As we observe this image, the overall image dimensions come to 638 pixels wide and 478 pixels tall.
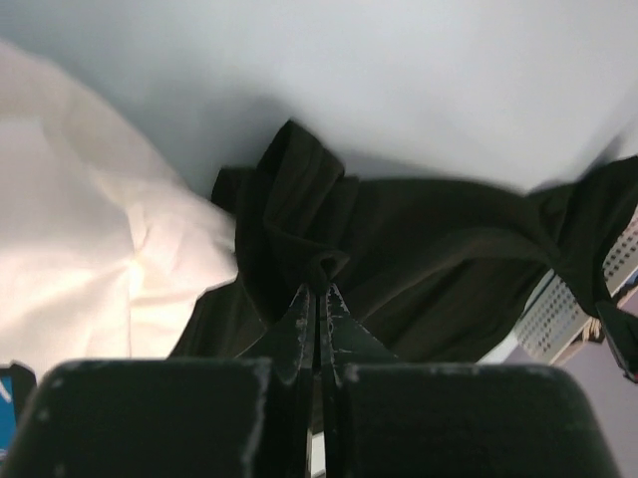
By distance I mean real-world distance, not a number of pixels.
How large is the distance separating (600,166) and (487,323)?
25.2cm

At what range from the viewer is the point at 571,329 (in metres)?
0.64

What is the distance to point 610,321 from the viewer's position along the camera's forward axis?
473 millimetres

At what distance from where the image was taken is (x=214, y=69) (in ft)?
0.49

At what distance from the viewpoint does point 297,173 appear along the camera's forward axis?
185 mm

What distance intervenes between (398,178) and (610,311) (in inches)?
15.66

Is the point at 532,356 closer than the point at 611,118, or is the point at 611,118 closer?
the point at 611,118

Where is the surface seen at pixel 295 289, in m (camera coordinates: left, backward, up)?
(0.010, -0.151, -0.018)

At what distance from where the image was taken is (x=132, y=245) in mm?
137

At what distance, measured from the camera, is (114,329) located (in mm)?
159

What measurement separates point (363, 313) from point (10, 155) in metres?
0.22

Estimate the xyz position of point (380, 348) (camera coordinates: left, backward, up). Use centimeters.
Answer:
(-1.3, -8.7, -2.4)

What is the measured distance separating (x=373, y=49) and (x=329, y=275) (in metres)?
0.12

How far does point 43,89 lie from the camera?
0.12 m

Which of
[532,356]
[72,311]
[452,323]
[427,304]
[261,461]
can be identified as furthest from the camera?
[532,356]

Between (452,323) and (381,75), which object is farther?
(452,323)

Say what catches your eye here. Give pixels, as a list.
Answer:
- pinched black cloth [299,228]

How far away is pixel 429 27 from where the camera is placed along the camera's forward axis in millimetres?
197
